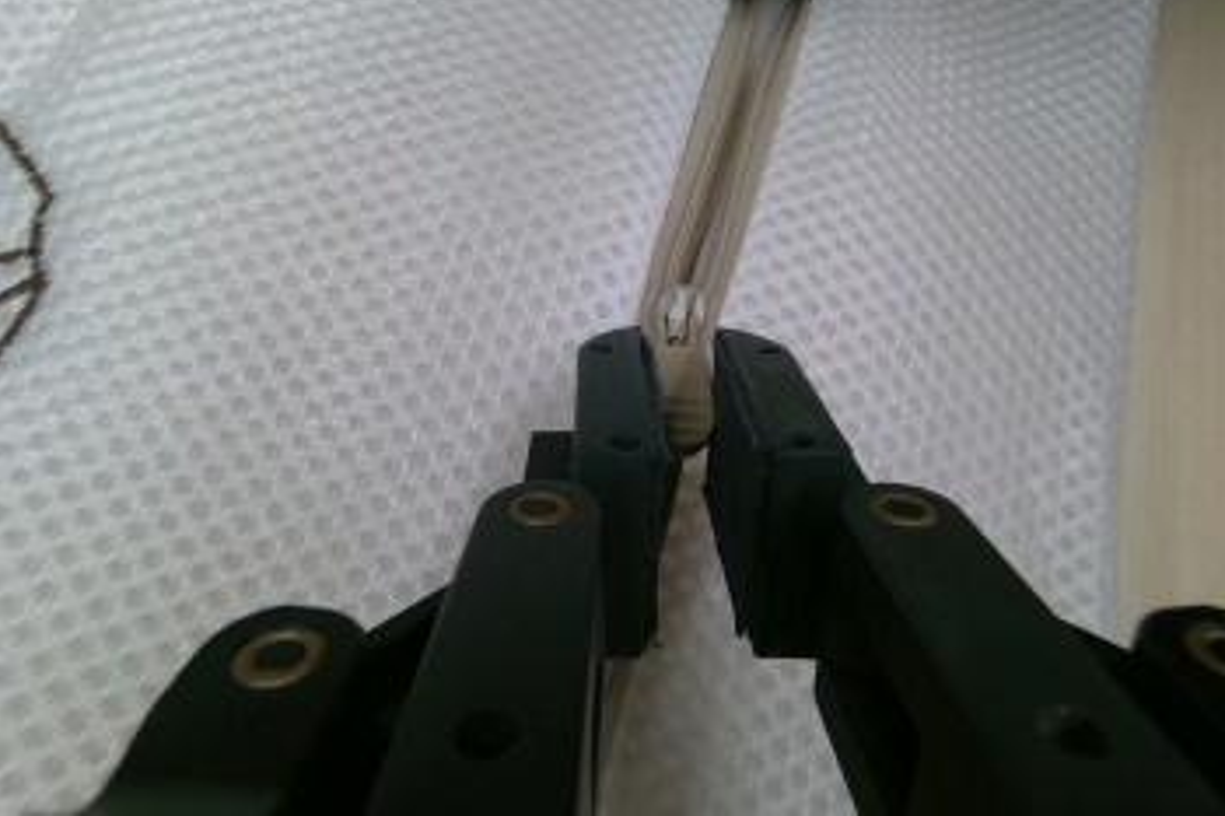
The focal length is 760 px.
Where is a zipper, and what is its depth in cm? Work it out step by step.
Location: (733, 134)
Edges: (671, 204), (746, 221)
Size in pixels = sqrt((746 - 671)^2 + (221 - 204)^2) = 77 px
Real size ≈ 1.4 cm
Distance from the camera = focal length * real size / size in pixels = 760 * 1.4 / 77 = 13.8 cm
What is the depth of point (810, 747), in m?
0.11
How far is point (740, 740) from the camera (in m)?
0.11
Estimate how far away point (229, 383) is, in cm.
11.3
